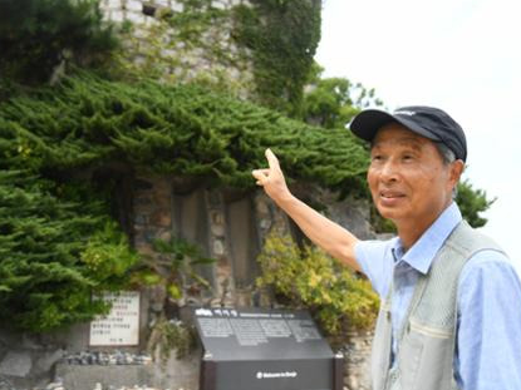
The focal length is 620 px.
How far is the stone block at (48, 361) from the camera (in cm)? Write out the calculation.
Opposite edges: (57, 348), (37, 373)
Physical size ≈ 36.5 cm
Apparent size = √((57 − 37)² + (373 − 348)²) = 32 px
Depth = focal length × physical size ÷ apparent size = 620 × 36.5 ÷ 32 = 707.2 cm
